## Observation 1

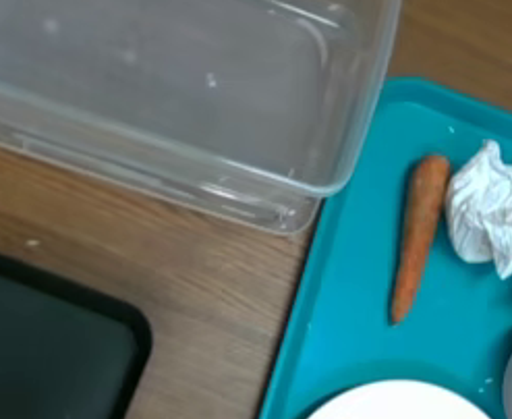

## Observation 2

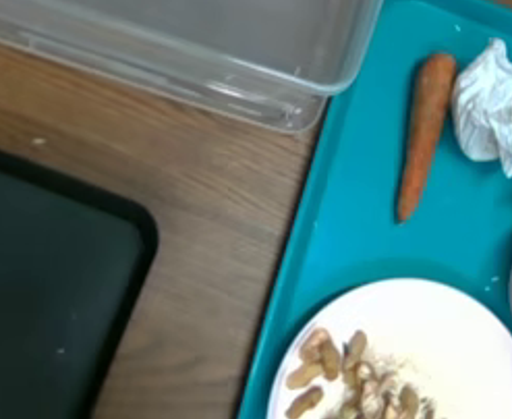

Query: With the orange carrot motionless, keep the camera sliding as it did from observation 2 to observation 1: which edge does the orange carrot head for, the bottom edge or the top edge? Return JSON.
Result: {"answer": "the bottom edge"}
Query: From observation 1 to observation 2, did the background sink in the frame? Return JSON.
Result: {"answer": "no"}
